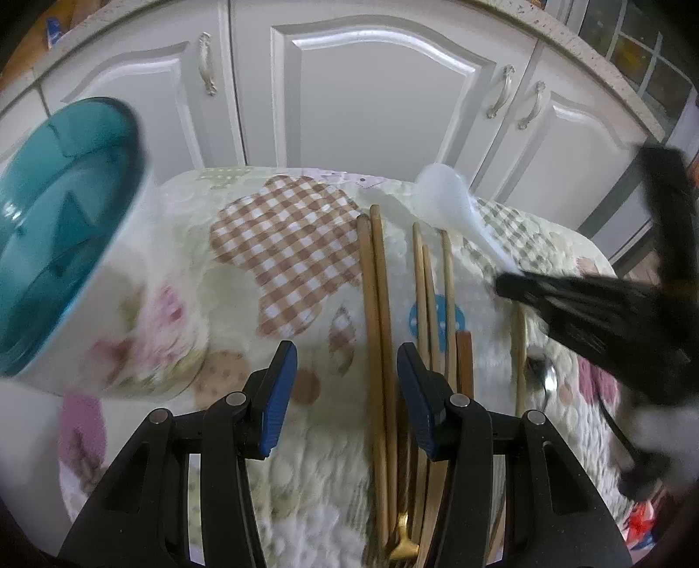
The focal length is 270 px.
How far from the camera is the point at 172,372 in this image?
0.11m

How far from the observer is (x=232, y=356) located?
0.15 m

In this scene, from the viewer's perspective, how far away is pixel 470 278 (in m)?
0.19

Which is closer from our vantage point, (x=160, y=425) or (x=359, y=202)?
(x=160, y=425)

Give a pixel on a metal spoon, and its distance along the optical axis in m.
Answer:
[544, 380], 0.155 m

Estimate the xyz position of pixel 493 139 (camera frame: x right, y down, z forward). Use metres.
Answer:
(0.266, -0.263, 0.379)

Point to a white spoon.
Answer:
(441, 192)

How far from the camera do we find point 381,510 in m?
0.11

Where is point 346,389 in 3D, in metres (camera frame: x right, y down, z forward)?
(0.000, 0.059, 0.147)

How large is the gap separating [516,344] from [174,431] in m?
0.21

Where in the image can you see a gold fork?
[404,542]

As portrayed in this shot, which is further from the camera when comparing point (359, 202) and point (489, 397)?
point (359, 202)

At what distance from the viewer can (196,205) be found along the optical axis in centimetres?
20.5

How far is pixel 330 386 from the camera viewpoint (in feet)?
0.48

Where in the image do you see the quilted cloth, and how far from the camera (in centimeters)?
(284,262), 18.4 centimeters

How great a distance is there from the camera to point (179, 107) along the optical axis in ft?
0.99

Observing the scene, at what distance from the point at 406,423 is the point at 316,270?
114mm

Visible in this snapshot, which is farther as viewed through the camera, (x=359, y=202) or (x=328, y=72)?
(x=328, y=72)

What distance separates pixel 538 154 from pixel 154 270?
60.4cm

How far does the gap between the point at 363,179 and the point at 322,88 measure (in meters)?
0.21

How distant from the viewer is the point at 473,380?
0.15 metres
